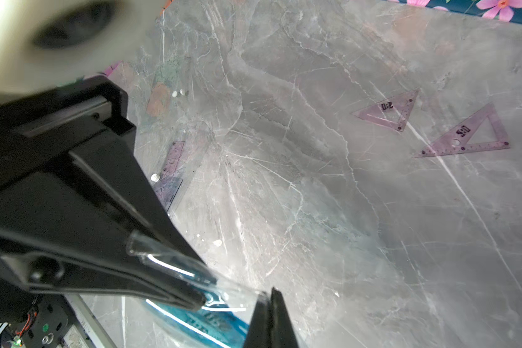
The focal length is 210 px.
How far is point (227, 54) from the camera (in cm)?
45.2
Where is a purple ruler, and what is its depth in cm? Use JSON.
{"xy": [400, 104], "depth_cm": 32.8}
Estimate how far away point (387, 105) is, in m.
0.331
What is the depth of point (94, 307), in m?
0.332
